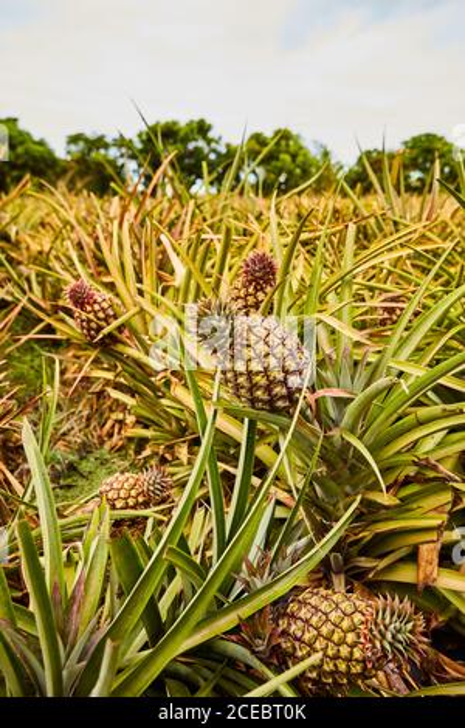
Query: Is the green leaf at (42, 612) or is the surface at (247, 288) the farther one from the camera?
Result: It would be the surface at (247, 288).
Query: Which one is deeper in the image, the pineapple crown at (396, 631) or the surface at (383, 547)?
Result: That's the surface at (383, 547).
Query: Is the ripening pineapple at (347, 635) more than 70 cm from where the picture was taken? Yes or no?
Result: yes
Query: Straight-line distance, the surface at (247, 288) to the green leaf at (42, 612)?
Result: Straight line: 81 cm.
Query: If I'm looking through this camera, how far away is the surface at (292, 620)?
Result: 151 cm or so.
